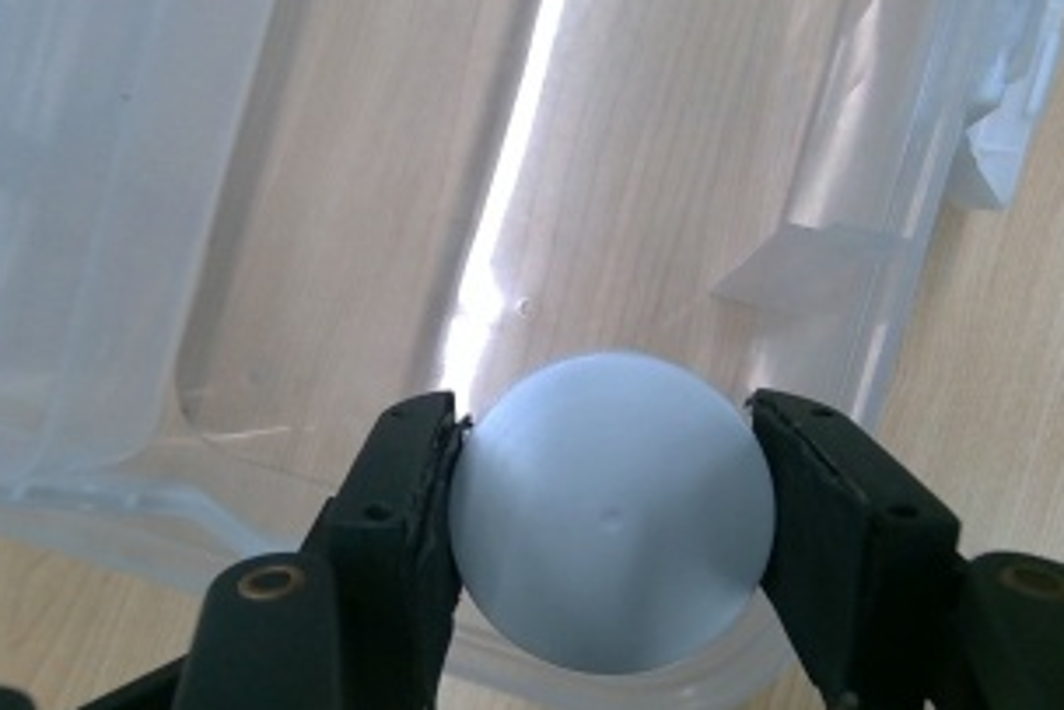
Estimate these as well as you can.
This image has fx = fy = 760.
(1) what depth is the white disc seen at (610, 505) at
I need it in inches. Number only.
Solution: 3.3
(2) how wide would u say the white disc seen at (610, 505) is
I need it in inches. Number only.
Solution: 1.4
